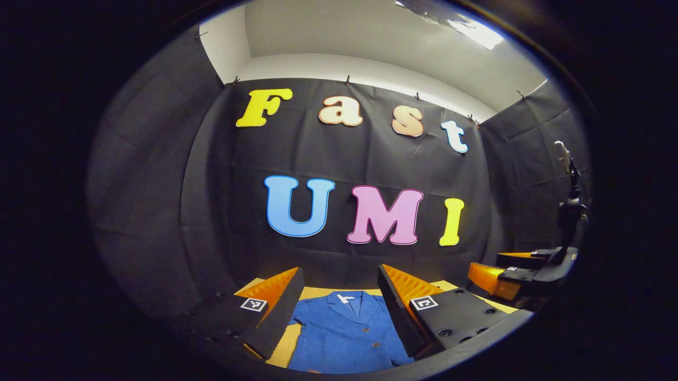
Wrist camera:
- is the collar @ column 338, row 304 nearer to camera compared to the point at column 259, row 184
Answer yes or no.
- Yes
